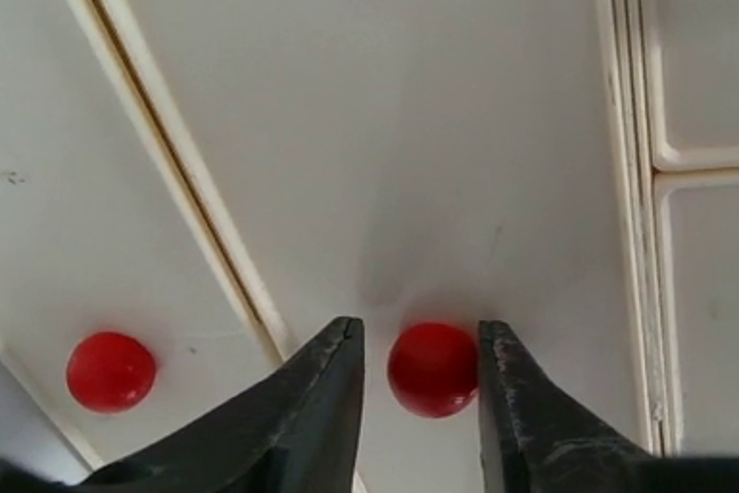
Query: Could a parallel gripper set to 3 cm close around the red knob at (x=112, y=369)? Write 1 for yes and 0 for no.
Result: 1
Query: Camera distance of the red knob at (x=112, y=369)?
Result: 170 mm
